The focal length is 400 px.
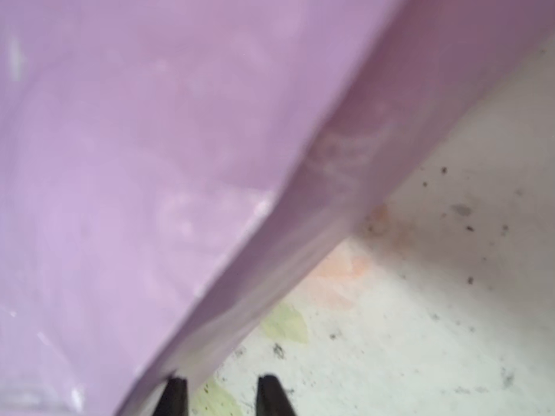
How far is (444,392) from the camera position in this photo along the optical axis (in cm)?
13.1

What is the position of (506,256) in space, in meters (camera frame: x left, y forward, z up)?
(-0.057, 0.112, -0.011)

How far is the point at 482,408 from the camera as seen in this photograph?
0.419 ft

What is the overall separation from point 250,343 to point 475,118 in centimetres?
10.5

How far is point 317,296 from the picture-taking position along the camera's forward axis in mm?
138

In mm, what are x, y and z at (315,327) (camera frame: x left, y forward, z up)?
(-11, 142, -38)

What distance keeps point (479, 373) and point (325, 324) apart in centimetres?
4.4

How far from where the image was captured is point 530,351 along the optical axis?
0.12 m

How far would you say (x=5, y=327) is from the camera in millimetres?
77

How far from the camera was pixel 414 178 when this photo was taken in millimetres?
114

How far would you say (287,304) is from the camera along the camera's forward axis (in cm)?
14.4

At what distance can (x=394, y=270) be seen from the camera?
0.409 feet

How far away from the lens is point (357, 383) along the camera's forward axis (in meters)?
0.14

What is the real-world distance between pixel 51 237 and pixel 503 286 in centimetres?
11.0

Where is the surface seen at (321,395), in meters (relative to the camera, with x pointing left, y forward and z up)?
(-0.014, 0.151, -0.062)
